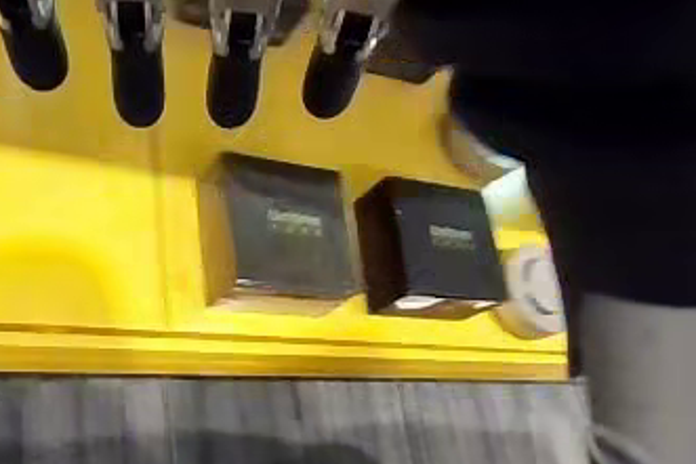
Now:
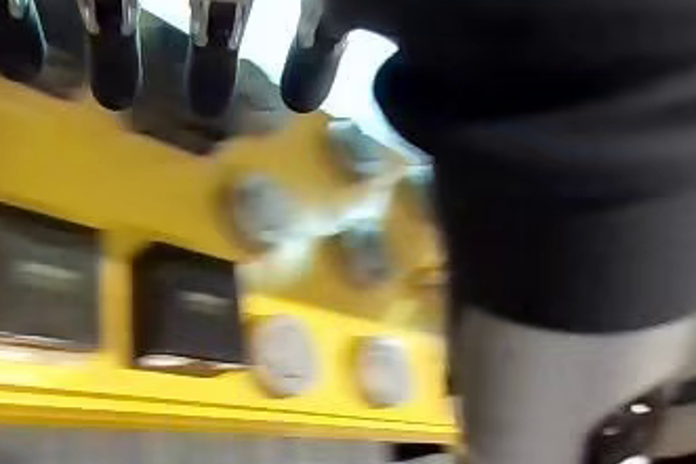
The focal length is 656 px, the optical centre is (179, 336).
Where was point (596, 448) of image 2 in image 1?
on the gripper
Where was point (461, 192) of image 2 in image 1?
on the gripper
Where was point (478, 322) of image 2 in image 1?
on the gripper
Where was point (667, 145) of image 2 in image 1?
on the gripper
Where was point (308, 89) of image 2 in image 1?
on the gripper
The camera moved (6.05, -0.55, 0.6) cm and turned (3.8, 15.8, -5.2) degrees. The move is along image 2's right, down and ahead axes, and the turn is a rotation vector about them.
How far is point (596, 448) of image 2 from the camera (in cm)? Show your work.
In image 1: it moves with the camera, so can't triangulate
Depth ≈ 13.6 cm
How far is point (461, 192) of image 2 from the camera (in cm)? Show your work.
In image 1: it moves with the camera, so can't triangulate
Depth ≈ 8.2 cm
